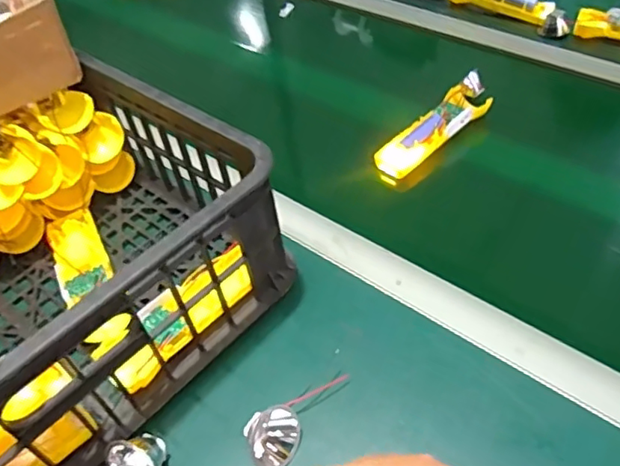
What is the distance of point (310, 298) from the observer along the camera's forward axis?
0.504m

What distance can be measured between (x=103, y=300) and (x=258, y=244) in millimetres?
140

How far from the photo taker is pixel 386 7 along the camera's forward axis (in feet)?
3.131

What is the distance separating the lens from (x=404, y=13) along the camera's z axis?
94.4 cm

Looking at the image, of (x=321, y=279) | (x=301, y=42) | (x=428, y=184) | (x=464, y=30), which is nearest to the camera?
(x=321, y=279)

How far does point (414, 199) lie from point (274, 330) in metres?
0.947

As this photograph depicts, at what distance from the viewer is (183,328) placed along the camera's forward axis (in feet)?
1.505

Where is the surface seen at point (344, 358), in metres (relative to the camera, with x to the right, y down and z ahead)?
(0.029, 0.103, 0.459)

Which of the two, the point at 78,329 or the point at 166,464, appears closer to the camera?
the point at 78,329

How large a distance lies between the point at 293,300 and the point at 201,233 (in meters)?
0.131

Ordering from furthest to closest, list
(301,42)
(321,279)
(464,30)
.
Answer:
(301,42), (464,30), (321,279)

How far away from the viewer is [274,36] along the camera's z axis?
3.803ft

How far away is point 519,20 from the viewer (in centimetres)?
82.5

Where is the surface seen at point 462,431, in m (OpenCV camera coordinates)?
(0.113, 0.146, 0.406)

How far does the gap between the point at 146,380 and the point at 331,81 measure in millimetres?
923

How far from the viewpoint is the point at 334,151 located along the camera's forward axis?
1.328m

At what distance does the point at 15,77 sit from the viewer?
0.526 metres

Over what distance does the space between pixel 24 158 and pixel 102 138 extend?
94 millimetres

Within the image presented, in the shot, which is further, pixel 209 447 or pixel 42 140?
pixel 42 140

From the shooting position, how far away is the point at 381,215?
139.1cm

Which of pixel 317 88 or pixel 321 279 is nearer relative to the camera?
pixel 321 279

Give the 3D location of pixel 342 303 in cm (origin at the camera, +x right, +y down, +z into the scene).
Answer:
(2.9, 6.2, 49.5)

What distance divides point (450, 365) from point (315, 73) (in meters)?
0.915
